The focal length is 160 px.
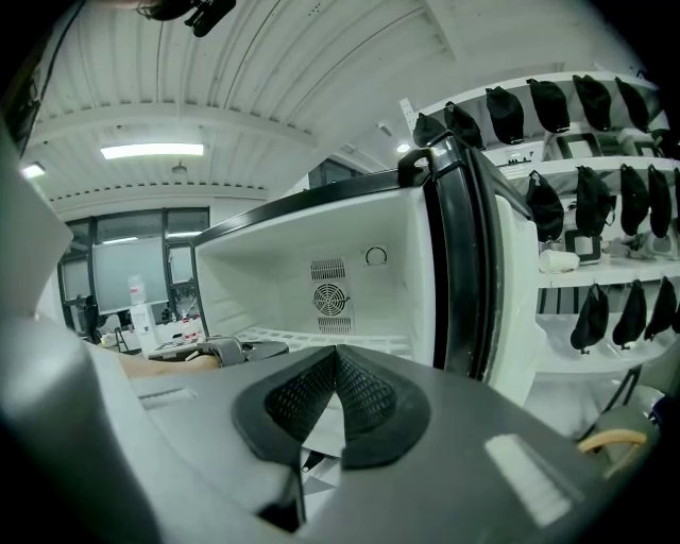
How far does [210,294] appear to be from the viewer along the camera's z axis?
0.934 feet

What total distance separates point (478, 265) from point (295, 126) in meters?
2.631

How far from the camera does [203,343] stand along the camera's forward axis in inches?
5.29

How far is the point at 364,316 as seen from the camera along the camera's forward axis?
387mm

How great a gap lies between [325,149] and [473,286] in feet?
8.717

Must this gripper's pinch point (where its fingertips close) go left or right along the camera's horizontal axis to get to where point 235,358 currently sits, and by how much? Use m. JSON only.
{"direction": "left", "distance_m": 0.101}

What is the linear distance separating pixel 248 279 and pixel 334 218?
11.95 inches

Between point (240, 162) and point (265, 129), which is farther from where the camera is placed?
point (240, 162)

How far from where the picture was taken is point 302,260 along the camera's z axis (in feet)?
1.416

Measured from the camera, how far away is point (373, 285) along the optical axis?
1.230 feet

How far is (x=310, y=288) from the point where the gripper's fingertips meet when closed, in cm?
33.1

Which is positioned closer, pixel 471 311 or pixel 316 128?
pixel 471 311

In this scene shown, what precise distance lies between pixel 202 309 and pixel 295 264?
25.5 centimetres

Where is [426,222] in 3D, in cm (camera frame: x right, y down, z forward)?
(8.6, -4.5, 14.2)

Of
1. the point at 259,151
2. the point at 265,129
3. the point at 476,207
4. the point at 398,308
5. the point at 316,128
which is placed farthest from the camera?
the point at 259,151

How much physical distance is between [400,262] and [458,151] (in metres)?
0.281

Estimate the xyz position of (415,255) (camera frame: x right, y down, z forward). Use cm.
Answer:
(8.6, -1.4, 16.7)

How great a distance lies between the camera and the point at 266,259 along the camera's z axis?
0.440 meters

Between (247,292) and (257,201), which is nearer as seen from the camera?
(247,292)

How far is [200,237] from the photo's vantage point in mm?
254

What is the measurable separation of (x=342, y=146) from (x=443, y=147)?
247.5 centimetres

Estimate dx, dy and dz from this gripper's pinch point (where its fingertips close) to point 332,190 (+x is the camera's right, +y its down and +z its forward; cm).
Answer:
(0.0, -14.0, 6.3)

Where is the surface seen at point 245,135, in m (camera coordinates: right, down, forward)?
(-1.272, -1.840, 1.660)

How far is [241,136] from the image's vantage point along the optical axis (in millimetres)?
1654

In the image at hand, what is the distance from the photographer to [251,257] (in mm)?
379

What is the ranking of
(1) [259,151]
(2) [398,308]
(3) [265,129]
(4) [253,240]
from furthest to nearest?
(1) [259,151]
(3) [265,129]
(2) [398,308]
(4) [253,240]

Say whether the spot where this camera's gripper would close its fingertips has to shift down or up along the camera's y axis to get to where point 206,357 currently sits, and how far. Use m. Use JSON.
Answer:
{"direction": "down", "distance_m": 0.037}
